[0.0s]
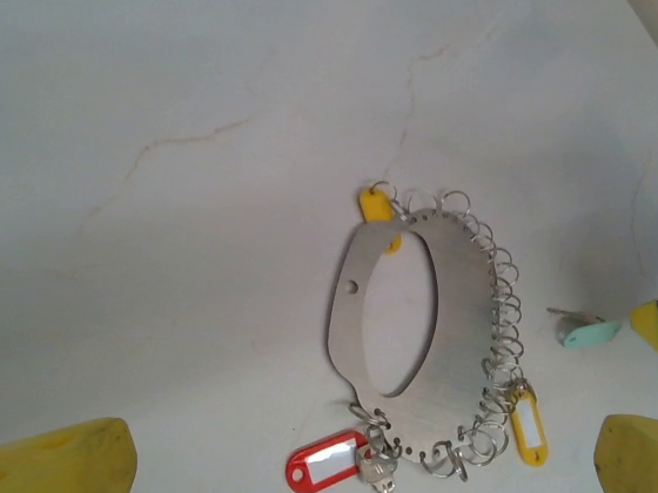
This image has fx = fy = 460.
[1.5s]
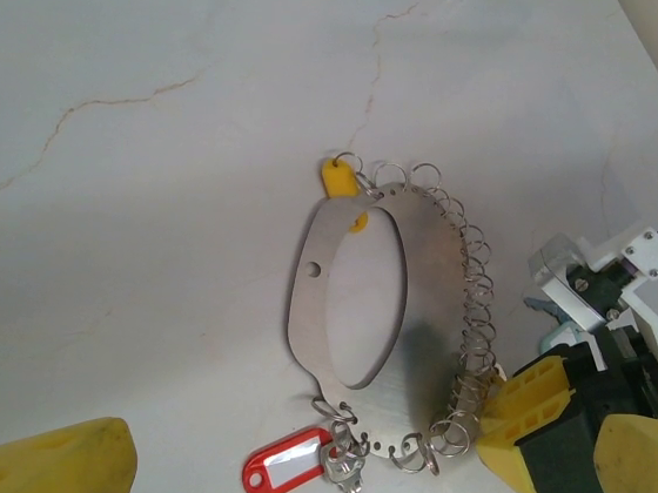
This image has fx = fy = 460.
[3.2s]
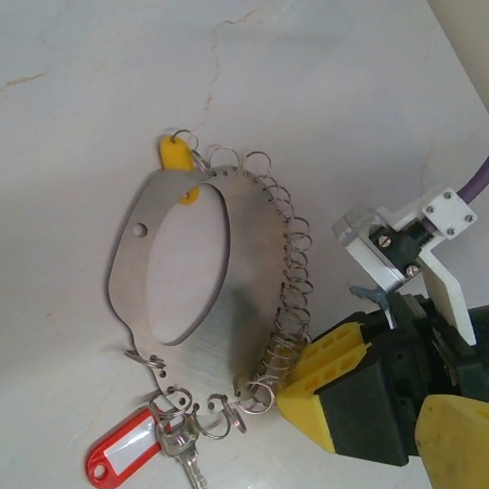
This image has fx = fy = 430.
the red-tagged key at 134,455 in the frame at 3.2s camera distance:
0.214 metres.
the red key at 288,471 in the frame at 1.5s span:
0.042 metres.
